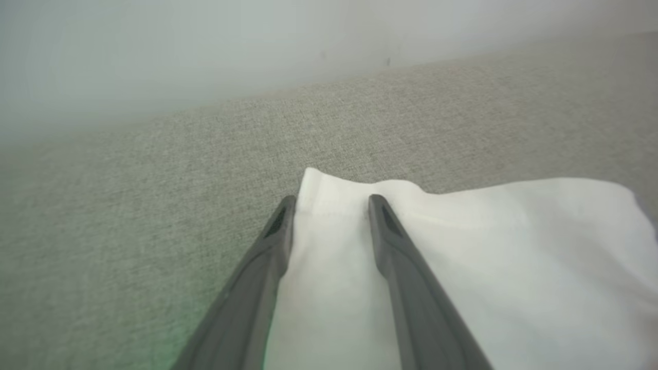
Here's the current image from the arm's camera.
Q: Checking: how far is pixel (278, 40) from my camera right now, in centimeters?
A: About 27.1 cm.
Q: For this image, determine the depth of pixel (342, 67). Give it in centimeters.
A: About 32.5 cm.
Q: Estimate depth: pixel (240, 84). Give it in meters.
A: About 0.295 m.
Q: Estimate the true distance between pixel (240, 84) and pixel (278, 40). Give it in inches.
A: About 2.6 in.
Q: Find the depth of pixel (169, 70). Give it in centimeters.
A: About 25.6 cm.
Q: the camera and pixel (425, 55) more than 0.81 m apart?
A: No.
